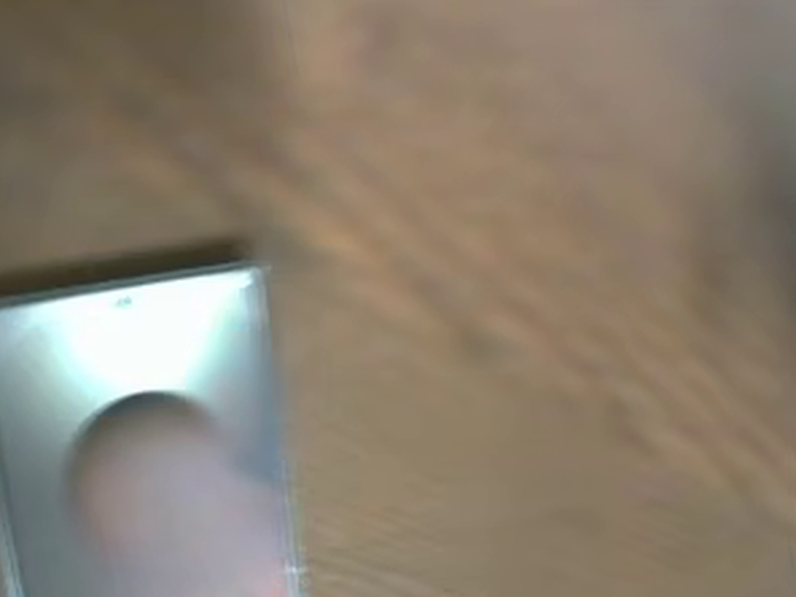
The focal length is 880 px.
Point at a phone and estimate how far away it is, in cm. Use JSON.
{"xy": [125, 369], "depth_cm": 21.8}
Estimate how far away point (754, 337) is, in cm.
37.0
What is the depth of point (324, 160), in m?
0.252
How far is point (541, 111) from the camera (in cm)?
29.3
